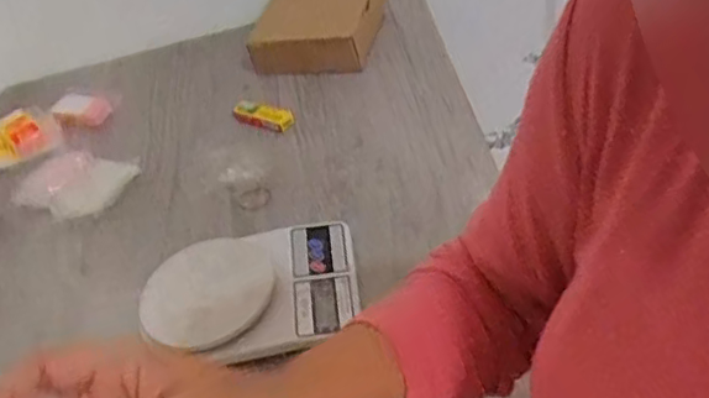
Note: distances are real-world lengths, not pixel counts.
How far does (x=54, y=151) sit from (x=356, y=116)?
42.6 centimetres

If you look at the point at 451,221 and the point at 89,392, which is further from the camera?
the point at 451,221

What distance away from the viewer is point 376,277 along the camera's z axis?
0.759 meters

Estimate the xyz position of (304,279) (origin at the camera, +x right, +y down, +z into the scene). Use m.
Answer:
(-0.051, 0.082, 0.741)

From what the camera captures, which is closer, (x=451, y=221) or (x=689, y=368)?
(x=689, y=368)

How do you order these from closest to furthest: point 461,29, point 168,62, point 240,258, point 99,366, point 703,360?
point 703,360 < point 99,366 < point 240,258 < point 168,62 < point 461,29

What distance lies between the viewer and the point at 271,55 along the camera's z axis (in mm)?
1048

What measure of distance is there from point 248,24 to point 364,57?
0.220 metres

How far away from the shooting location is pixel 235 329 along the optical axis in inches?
27.02

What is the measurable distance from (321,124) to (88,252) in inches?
13.79

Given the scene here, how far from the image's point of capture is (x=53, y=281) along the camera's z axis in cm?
80.8

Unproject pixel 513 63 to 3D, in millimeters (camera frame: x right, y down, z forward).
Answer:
(314, -268, 1443)

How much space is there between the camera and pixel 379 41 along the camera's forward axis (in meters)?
1.136

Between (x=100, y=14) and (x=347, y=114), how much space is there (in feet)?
1.297

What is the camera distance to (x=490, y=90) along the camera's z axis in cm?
145.5

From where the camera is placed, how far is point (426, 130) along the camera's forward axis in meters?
0.933

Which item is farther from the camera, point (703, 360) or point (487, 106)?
point (487, 106)

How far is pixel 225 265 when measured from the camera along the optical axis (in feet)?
2.496

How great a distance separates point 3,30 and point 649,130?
0.991 meters

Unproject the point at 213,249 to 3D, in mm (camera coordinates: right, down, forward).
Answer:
(-153, 54, 789)

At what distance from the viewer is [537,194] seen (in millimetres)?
349

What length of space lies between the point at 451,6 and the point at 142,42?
0.541m

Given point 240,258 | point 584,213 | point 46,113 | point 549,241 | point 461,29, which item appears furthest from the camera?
point 461,29
